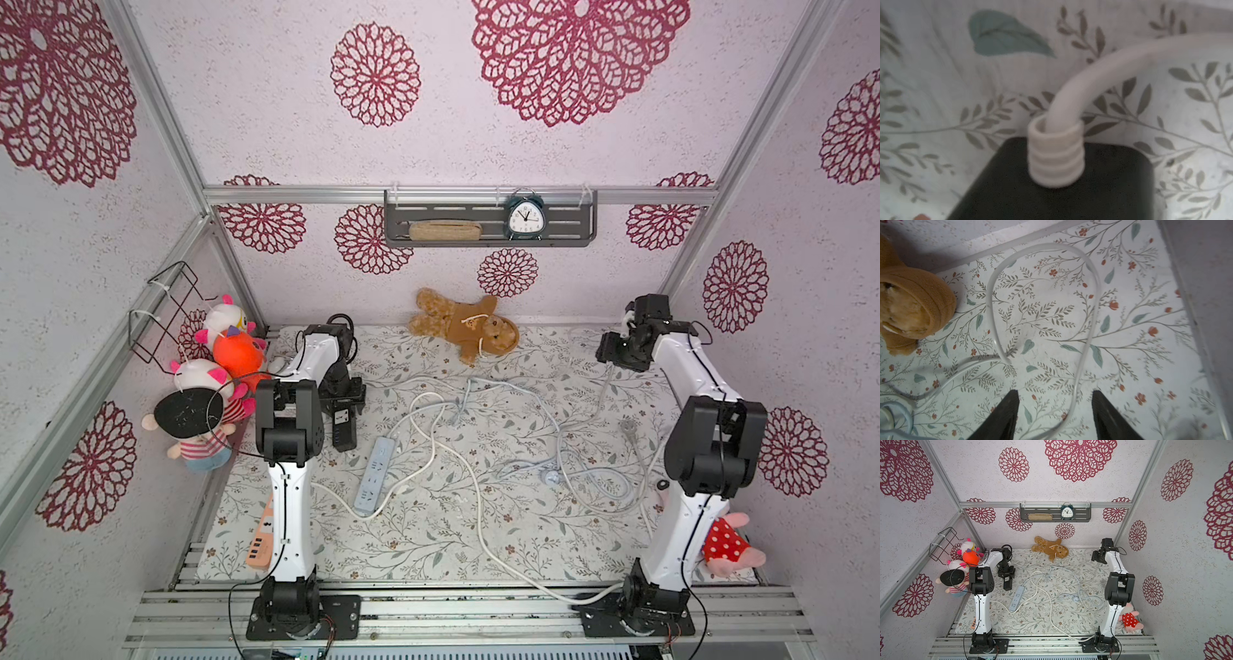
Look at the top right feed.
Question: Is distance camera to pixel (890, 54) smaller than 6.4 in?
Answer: Yep.

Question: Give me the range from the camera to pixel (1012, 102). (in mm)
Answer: ~74 mm.

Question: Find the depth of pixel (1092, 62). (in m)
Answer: ~0.064 m.

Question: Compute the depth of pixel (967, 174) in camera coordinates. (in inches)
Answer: ~3.5 in.

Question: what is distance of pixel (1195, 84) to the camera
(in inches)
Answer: ~2.4 in.

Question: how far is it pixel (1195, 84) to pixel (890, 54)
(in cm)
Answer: ~9.1 cm.

